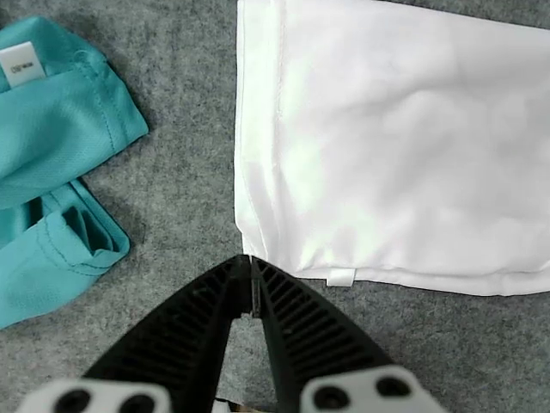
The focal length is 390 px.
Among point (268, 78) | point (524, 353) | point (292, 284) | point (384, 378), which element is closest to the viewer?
point (384, 378)

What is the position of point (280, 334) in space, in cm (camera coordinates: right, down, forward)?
(0.4, 3.2, 9.4)

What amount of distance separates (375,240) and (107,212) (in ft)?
0.477

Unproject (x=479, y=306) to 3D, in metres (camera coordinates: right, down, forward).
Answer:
(0.125, 0.060, 0.228)

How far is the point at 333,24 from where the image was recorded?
0.630 feet

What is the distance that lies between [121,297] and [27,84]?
0.123 meters

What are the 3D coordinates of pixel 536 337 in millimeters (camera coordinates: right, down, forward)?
(162, 81, 233)

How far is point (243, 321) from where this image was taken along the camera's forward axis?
0.230 m

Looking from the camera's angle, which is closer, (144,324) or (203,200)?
(144,324)

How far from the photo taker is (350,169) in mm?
205

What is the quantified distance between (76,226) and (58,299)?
0.043m

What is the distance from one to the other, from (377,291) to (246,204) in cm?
9.2

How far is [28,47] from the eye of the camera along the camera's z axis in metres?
0.156

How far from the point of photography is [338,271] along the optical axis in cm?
21.1

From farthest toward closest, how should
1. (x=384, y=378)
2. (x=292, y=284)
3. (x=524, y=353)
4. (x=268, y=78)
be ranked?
(x=524, y=353) → (x=268, y=78) → (x=292, y=284) → (x=384, y=378)

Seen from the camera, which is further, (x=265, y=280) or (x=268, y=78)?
(x=268, y=78)

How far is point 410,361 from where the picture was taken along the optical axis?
0.774 feet

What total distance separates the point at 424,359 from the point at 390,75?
165mm

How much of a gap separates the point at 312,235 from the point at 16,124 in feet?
0.478

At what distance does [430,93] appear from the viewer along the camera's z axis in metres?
0.199

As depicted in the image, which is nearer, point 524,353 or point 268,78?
point 268,78

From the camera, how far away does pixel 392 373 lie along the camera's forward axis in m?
0.077

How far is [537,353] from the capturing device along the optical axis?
0.772ft
